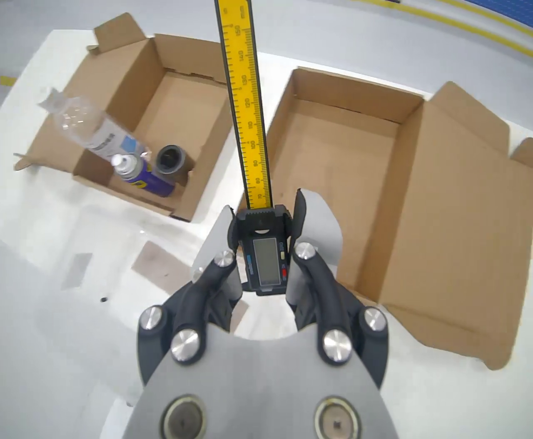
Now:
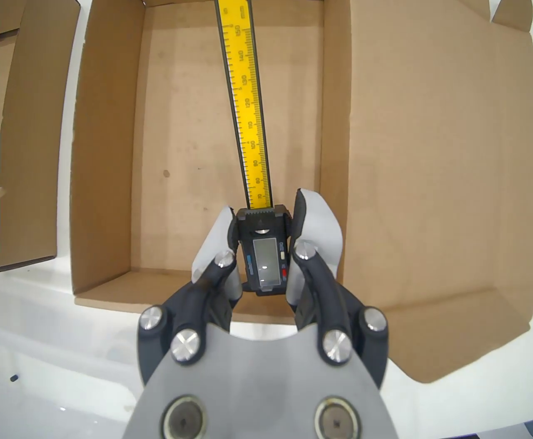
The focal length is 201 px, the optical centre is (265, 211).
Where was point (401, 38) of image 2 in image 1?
[441, 163]
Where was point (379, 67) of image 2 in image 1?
[426, 176]
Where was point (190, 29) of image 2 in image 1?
[317, 119]
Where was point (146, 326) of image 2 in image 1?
on the gripper
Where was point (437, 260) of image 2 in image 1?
[440, 290]
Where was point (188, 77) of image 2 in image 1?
[309, 145]
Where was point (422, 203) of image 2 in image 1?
[436, 253]
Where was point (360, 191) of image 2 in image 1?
[403, 235]
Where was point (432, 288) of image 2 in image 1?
[434, 305]
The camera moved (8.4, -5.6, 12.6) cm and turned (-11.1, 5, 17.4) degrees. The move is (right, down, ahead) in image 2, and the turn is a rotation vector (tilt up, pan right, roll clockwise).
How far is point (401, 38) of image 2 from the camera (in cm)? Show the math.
In image 1: (441, 163)
Lens distortion: too large to triangulate
Depth by eye: about 14.5 cm
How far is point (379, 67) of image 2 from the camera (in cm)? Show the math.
In image 1: (426, 176)
Lens distortion: too large to triangulate
Depth by eye: about 14.0 cm
